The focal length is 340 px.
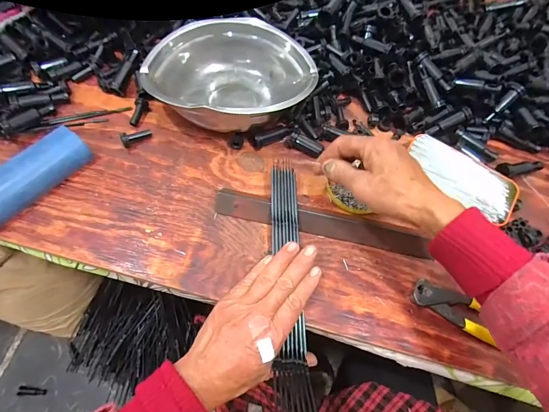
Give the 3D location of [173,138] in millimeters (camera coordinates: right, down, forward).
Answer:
(-135, -90, 450)

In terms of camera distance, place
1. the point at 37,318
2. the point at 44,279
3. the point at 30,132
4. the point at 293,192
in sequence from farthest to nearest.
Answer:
the point at 37,318 > the point at 44,279 > the point at 30,132 > the point at 293,192

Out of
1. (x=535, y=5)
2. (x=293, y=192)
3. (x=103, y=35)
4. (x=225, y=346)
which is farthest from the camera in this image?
(x=535, y=5)

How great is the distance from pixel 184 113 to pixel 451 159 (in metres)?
0.35

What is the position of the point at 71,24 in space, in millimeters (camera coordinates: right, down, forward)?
(-301, -269, 496)

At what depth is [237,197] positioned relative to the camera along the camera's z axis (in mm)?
401

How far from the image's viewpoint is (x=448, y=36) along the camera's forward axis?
0.54m

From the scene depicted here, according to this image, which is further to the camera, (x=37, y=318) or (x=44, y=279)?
(x=37, y=318)

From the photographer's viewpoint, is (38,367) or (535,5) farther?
(38,367)

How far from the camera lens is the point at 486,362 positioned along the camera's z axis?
0.35m

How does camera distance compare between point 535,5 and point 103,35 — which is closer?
point 103,35

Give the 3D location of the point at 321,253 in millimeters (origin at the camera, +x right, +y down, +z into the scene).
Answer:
(56, 57, 395)

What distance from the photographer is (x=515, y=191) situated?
1.406 ft

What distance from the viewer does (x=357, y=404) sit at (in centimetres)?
49.2

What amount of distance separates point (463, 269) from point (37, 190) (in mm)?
460

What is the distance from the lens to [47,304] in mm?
871

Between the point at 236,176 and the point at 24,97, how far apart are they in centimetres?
30.1

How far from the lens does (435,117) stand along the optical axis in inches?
18.65

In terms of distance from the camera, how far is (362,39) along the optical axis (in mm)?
498

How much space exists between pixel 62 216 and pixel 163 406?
0.806 feet

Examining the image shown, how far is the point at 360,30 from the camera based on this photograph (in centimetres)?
51.2

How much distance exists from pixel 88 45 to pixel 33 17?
96 mm

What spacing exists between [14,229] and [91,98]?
20.4 cm
